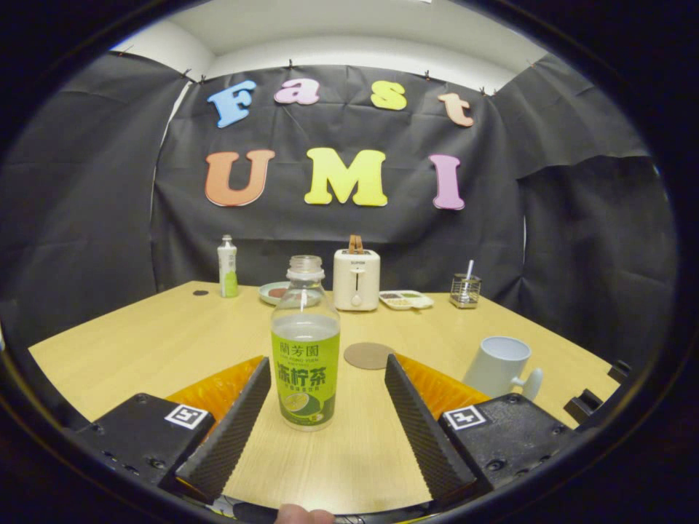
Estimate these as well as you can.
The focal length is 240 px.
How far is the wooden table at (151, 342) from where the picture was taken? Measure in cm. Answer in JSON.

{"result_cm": 28.4}

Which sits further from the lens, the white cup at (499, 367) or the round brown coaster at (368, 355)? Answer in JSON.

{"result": "round brown coaster"}

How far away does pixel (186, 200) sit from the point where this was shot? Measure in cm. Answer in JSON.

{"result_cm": 76.7}

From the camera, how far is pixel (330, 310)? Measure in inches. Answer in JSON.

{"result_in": 7.2}

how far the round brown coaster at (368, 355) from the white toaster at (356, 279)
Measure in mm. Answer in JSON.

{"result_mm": 268}

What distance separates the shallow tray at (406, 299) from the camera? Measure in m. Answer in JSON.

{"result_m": 0.680}

